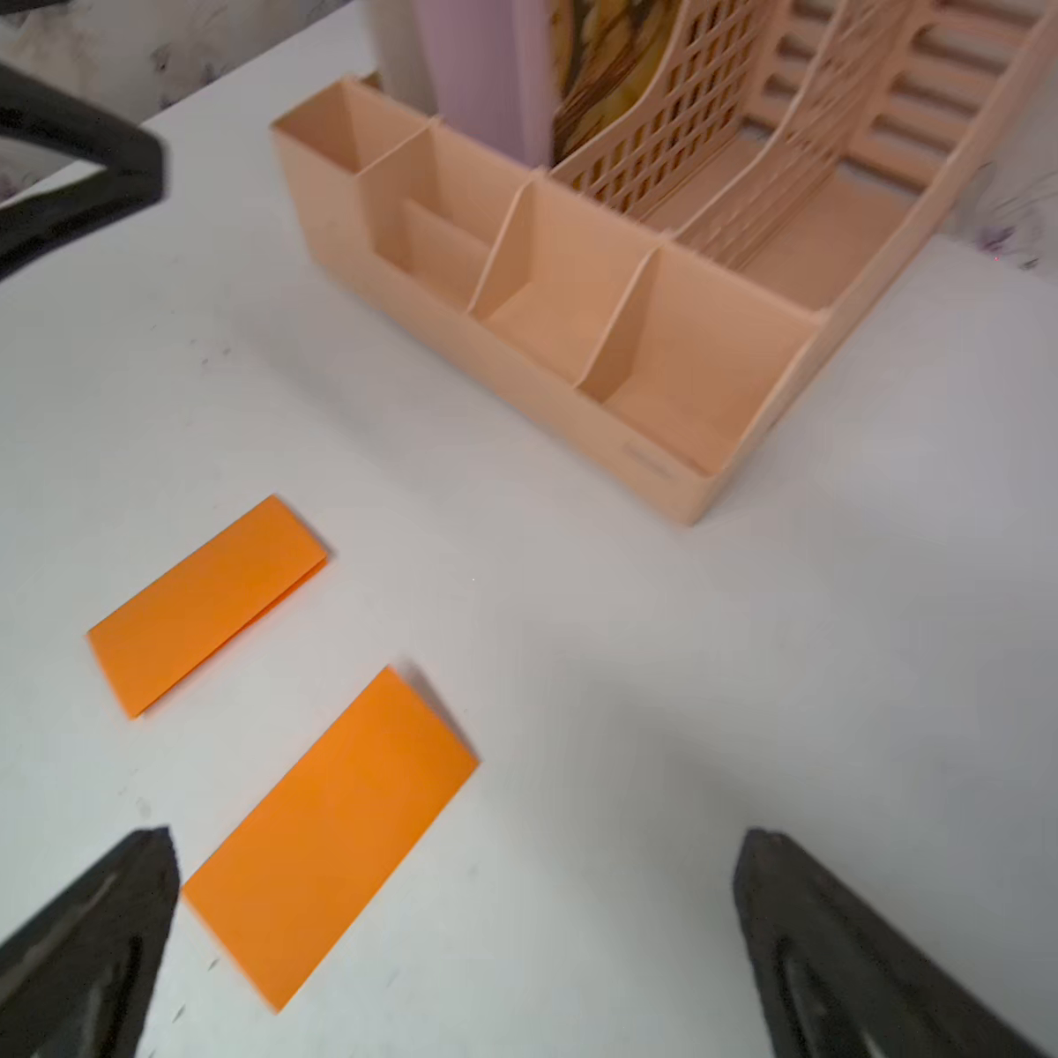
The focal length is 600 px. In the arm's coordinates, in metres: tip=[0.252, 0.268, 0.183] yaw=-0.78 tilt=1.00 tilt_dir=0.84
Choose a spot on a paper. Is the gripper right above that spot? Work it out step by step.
Paper: at (318, 846)
Spot straight below the gripper: (480, 887)
Offset right in the image: about -0.070 m
Offset up in the image: about 0.014 m
Image right, in the arm's axes = (cos(yaw), sin(yaw)) = (cos(-0.78), sin(-0.78)) = (0.711, -0.703)
Image up, in the arm's axes = (-sin(yaw), cos(yaw)) = (0.703, 0.711)
Move = offset right * image right + offset up * image up = -0.070 * (0.711, -0.703) + 0.014 * (0.703, 0.711) = (-0.040, 0.059) m
New position = tip + move = (0.252, 0.268) + (-0.040, 0.059) = (0.212, 0.327) m
Length of the move = sqrt((-0.040)^2 + 0.059^2) = 0.071 m
Lined up (within 0.02 m)? 0.071 >= 0.02, so no
